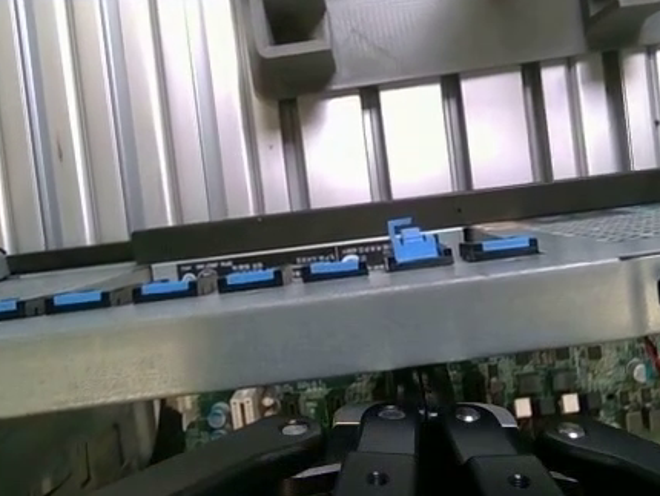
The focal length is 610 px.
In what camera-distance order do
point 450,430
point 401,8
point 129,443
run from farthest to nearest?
point 401,8 → point 129,443 → point 450,430

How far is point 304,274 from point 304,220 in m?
0.137

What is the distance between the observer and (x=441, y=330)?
12.0cm

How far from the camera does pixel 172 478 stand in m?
0.097

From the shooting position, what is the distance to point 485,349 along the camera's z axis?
0.120m

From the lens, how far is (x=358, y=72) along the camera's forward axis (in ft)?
0.923

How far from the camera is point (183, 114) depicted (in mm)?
290

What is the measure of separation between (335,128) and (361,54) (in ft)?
0.121

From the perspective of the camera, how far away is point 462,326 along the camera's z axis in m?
0.119

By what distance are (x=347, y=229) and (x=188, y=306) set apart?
0.500 feet

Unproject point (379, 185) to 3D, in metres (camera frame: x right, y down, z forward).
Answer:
(0.024, -0.030, 0.288)

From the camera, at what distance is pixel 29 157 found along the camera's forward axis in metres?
0.294

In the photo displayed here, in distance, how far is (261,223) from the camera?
27.9 centimetres

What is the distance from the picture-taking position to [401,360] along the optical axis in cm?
12.0

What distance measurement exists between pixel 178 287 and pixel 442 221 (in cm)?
15.5

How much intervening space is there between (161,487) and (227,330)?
0.034 metres

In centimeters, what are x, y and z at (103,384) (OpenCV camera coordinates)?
(-4.4, 2.7, 12.3)

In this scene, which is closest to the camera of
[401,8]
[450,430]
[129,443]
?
[450,430]

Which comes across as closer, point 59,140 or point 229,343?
point 229,343

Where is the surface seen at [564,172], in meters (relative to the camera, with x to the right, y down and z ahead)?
(0.113, -0.036, 0.283)

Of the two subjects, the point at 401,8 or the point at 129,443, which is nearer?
the point at 129,443

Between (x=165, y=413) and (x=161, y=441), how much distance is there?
1.3cm
